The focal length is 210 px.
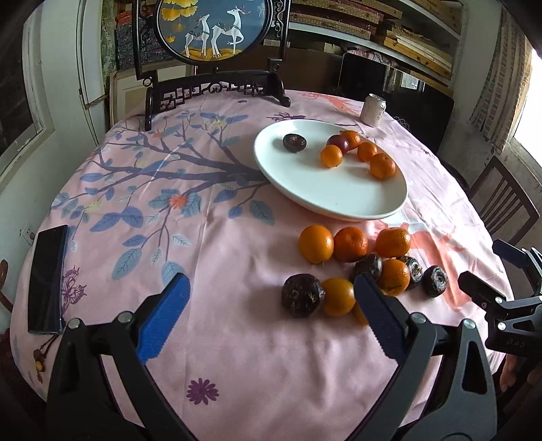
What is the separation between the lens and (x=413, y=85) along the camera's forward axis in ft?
2.988

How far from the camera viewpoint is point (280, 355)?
0.490ft

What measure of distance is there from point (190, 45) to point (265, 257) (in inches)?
19.79

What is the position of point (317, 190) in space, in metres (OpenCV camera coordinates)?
(0.065, -0.034, 0.284)

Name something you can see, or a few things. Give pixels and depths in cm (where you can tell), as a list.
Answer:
- black stand [217, 51]: 38.9 cm
- dark wrinkled passion fruit [295, 142]: 33.1 cm
- drink can [373, 108]: 47.5 cm
- white plate [339, 200]: 27.7 cm
- dark phone [47, 282]

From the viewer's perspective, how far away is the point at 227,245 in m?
0.218

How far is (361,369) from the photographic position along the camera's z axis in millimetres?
138

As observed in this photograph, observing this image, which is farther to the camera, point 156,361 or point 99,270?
point 99,270

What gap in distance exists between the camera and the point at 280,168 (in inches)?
12.12

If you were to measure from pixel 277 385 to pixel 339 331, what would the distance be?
76 millimetres

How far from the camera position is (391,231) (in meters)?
0.213

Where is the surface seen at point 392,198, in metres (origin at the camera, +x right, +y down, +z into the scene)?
(0.184, -0.025, 0.276)

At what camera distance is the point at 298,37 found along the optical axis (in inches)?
36.87

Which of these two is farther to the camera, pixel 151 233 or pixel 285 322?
pixel 151 233

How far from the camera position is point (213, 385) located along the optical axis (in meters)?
0.123

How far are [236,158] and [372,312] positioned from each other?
296 millimetres

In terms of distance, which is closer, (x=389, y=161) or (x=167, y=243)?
(x=167, y=243)

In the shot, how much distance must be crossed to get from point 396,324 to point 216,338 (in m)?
0.147
